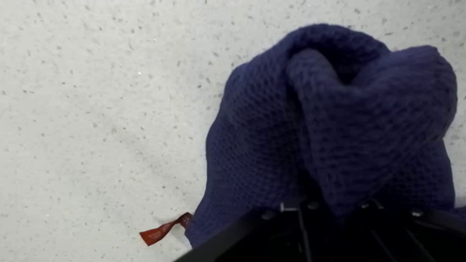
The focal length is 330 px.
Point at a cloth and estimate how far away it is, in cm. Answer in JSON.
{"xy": [337, 112], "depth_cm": 10.8}
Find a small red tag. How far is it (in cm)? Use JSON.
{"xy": [155, 234], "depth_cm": 25.0}
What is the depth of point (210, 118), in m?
0.198
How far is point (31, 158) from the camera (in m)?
0.253
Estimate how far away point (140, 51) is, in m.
0.192
